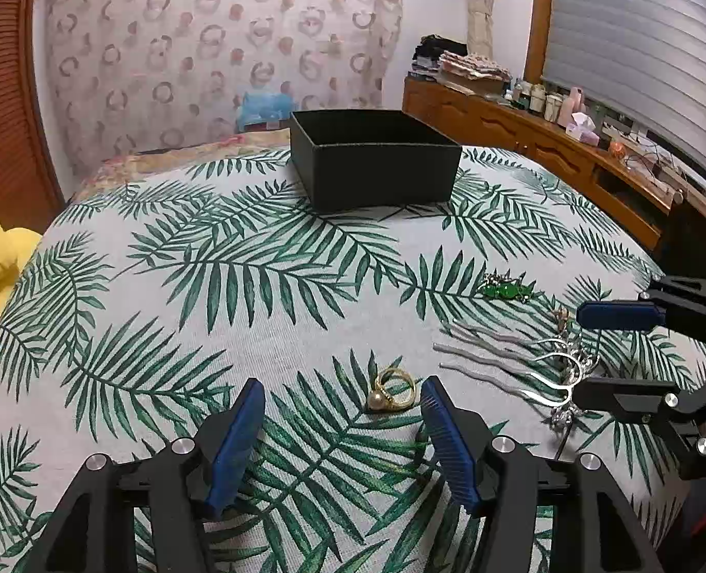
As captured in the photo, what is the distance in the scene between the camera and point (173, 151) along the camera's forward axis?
3.773 ft

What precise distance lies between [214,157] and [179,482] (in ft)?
4.190

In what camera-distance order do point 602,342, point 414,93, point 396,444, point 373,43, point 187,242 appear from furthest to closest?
point 414,93, point 373,43, point 187,242, point 602,342, point 396,444

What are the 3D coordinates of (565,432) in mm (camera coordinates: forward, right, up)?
(126, 113, -74)

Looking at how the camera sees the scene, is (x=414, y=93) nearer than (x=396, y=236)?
No

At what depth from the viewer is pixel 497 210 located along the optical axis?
286 mm

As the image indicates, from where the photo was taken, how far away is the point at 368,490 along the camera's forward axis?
10.8 centimetres

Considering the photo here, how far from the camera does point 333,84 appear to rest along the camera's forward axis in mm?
1804

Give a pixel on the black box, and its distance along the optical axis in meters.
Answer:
[373, 159], 0.228 meters

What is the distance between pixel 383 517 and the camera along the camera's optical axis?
0.099 meters

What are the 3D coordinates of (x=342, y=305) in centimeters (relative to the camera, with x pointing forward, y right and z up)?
(18.0, -0.6, -1.1)

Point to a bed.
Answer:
(180, 159)

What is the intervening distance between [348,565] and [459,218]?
0.858 feet

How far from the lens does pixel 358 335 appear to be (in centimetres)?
16.5

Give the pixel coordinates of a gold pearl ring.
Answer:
(392,389)

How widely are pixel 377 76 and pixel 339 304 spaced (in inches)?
87.51

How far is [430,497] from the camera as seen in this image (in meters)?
0.106

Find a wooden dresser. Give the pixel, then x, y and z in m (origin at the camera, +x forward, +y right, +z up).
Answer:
(540, 139), at (1.143, 0.852, 0.679)

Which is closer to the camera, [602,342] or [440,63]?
[602,342]

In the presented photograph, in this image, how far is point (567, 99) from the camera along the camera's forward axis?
43.61 inches

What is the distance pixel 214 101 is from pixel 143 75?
52.0 centimetres
